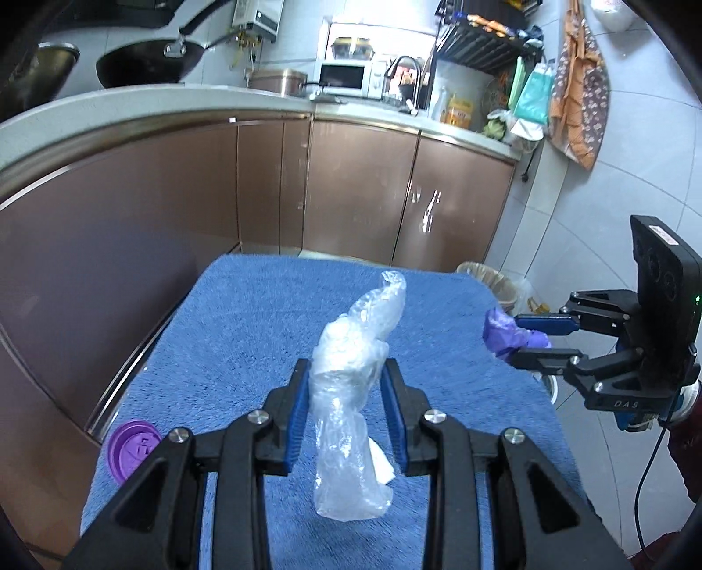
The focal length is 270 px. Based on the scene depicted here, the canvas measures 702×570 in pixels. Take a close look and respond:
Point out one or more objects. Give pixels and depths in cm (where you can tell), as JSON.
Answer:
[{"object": "purple lid", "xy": [134, 449]}, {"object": "blue towel", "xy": [245, 334], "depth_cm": 35.9}, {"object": "white paper scrap", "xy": [381, 463], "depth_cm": 23.4}, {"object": "crumpled clear plastic bag", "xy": [351, 373]}, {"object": "lined bin", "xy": [484, 281]}]

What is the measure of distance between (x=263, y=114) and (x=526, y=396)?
0.825m

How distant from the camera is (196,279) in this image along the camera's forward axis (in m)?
0.494

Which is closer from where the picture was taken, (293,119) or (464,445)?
(464,445)

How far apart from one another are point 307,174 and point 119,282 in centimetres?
97.7

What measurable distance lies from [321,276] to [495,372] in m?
0.337

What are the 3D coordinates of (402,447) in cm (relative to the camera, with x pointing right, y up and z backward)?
(1.7, -4.8, -7.4)

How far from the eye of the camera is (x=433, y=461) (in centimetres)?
6.7

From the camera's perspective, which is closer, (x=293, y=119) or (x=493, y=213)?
(x=293, y=119)

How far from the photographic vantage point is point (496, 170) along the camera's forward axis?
0.952m

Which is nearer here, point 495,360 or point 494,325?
point 494,325

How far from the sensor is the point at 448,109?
1.201 meters

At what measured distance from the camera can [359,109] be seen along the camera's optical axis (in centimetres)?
90.3

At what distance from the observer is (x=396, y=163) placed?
3.350ft

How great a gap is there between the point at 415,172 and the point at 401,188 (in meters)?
0.094

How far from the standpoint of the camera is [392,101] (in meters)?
1.226

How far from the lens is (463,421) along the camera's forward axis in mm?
286

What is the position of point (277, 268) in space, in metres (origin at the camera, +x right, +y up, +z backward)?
(-0.131, 0.050, -0.493)
